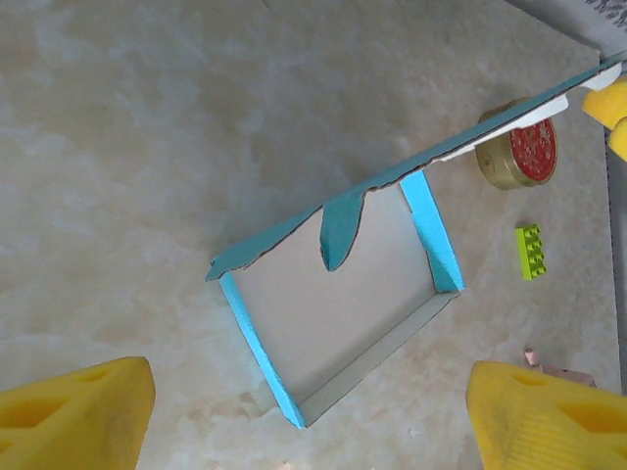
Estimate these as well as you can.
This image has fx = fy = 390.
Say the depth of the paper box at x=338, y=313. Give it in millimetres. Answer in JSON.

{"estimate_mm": 321}

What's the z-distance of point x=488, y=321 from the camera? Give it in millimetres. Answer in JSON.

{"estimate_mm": 423}

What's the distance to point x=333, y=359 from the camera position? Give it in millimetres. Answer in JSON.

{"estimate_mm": 316}

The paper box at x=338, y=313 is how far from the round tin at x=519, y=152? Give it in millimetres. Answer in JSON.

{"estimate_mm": 266}

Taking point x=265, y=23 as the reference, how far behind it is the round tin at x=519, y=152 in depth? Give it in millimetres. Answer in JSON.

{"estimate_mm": 103}

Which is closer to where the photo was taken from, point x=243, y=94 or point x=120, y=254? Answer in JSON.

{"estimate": "point x=120, y=254"}

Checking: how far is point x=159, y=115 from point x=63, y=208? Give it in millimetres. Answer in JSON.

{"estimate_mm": 85}

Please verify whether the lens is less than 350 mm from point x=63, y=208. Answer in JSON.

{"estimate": true}

